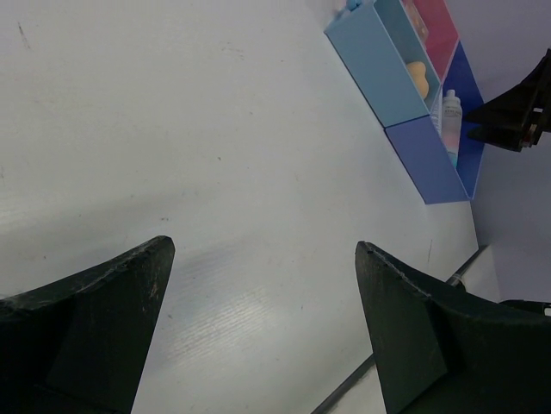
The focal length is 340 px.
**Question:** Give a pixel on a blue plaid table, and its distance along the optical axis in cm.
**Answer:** Not in the image.

**Question:** Please verify whether the lens is less than 74 centimeters from the spot at x=292, y=203. (Y/N)
**Answer:** Y.

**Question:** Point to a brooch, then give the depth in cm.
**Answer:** Not visible.

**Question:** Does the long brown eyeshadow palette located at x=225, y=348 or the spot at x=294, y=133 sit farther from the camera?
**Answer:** Long brown eyeshadow palette not visible.

**Question:** Of the two, the spot at x=221, y=231 and the tray located at x=379, y=78, which is closest to the camera?
**Answer:** spot at x=221, y=231

